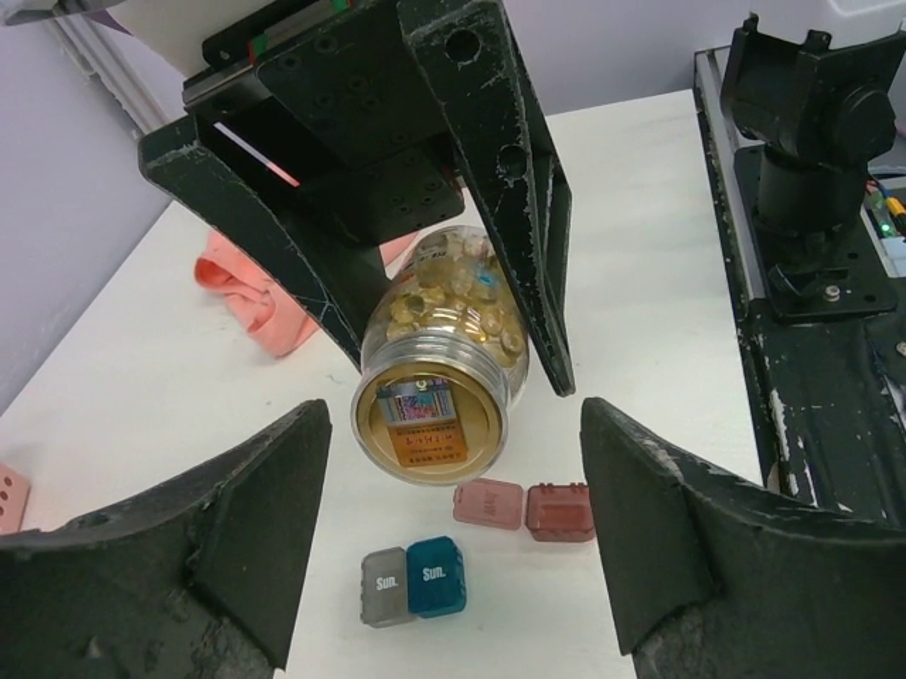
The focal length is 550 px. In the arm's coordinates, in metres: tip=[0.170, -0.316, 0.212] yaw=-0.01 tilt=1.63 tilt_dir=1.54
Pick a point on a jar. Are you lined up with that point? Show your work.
Jar: at (445, 350)
Spot straight below the gripper: (452, 409)
Offset right in the picture ≈ 0.005 m
Offset up in the picture ≈ 0.002 m
Picture right, in the arm's axes = (cos(yaw), sin(yaw)) = (cos(-0.01), sin(-0.01)) = (1.000, -0.010)
Picture up, in the arm's axes = (-sin(yaw), cos(yaw)) = (0.010, 1.000)
Move = offset right × picture right + offset up × picture up = 0.005 × (1.000, -0.010) + 0.002 × (0.010, 1.000) = (0.005, 0.002) m
Goal = tip + move = (0.170, -0.316) + (0.005, 0.002) = (0.175, -0.314) m
Distance to move = √(0.005² + 0.002²) = 0.005 m
Lined up (within 0.02 m)? 0.005 < 0.02, so yes
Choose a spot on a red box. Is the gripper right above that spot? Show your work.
Red box: at (558, 515)
Spot straight below the gripper: (452, 409)
Offset right in the picture ≈ -0.001 m
Offset up in the picture ≈ 0.049 m, after correcting for the viewing angle (in raw pixels, the point is below the landing spot)
Picture right, in the arm's axes = (cos(yaw), sin(yaw)) = (cos(-0.01), sin(-0.01)) = (1.000, -0.010)
Picture up, in the arm's axes = (-sin(yaw), cos(yaw)) = (0.010, 1.000)
Move = offset right × picture right + offset up × picture up = -0.001 × (1.000, -0.010) + 0.049 × (0.010, 1.000) = (-0.001, 0.049) m
Goal = tip + move = (0.170, -0.316) + (-0.001, 0.049) = (0.169, -0.267) m
Distance to move = √((-0.001)² + 0.049²) = 0.049 m
Lined up (within 0.02 m)? 0.049 ≥ 0.02, so no
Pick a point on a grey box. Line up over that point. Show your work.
Grey box: at (385, 587)
Spot straight below the gripper: (452, 409)
Offset right in the picture ≈ -0.101 m
Offset up in the picture ≈ 0.021 m, after correcting for the viewing angle (in raw pixels, the point is below the landing spot)
Picture right, in the arm's axes = (cos(yaw), sin(yaw)) = (cos(-0.01), sin(-0.01)) = (1.000, -0.010)
Picture up, in the arm's axes = (-sin(yaw), cos(yaw)) = (0.010, 1.000)
Move = offset right × picture right + offset up × picture up = -0.101 × (1.000, -0.010) + 0.021 × (0.010, 1.000) = (-0.101, 0.022) m
Goal = tip + move = (0.170, -0.316) + (-0.101, 0.022) = (0.069, -0.294) m
Distance to move = √((-0.101)² + 0.022²) = 0.103 m
Lined up to begin with (within 0.02 m)? 0.103 ≥ 0.02, so no
